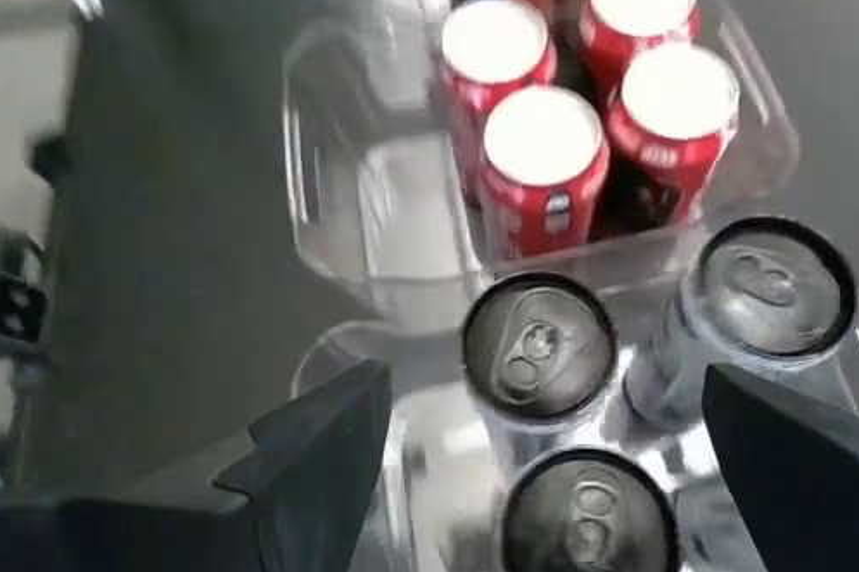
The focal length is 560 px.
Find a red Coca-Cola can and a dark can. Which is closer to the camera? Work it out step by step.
Red Coca-Cola can: at (547, 147), depth ≈ 25.8 cm
Dark can: at (588, 534), depth ≈ 16.4 cm
Compare the depths: 16.4 < 25.8
Closer: dark can
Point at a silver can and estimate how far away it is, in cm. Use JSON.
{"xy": [764, 301], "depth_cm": 18.8}
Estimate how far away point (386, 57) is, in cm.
45.8
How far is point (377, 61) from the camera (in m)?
0.46
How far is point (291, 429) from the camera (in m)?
0.07
